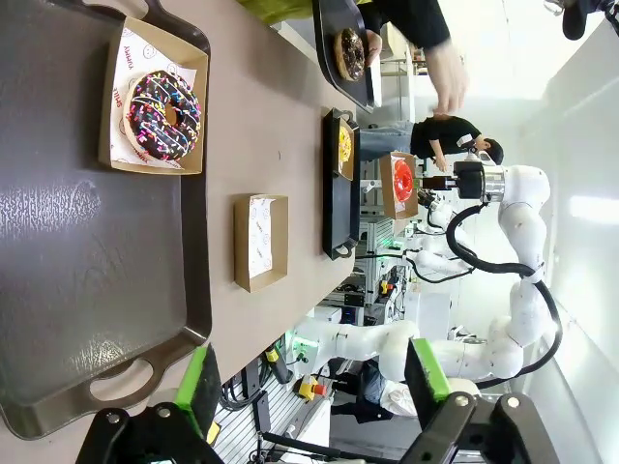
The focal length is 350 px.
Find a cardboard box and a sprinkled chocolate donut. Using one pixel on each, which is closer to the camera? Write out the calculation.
Cardboard box: at (250, 282), depth ≈ 54.2 cm
Sprinkled chocolate donut: at (166, 140), depth ≈ 31.0 cm
Depths: 31.0 < 54.2
Answer: sprinkled chocolate donut
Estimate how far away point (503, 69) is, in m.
3.48
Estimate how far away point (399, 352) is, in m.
0.95
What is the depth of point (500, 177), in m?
0.66
